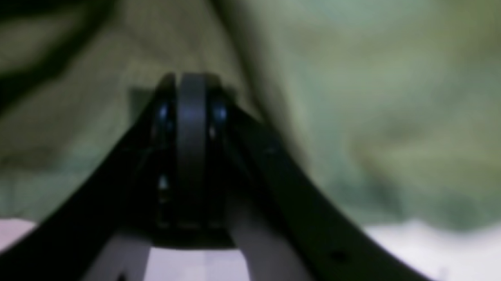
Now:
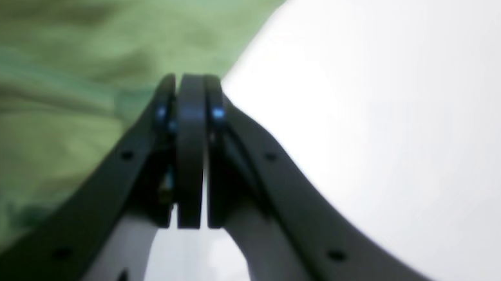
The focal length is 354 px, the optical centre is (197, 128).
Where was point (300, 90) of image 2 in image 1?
out of view
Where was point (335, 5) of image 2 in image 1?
out of view
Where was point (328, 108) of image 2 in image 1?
out of view
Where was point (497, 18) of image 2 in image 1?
out of view
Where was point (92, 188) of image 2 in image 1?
on the gripper
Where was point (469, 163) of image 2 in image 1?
out of view
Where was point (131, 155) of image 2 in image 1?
on the gripper
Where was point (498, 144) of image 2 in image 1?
out of view
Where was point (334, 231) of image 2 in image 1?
on the gripper
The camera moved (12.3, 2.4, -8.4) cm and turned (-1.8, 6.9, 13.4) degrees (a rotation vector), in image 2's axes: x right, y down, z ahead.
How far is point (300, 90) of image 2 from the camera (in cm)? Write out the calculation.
In image 1: out of view, so can't triangulate
Depth ~ 21.2 cm
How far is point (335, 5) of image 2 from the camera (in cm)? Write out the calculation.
In image 1: out of view, so can't triangulate
Depth ~ 20.0 cm
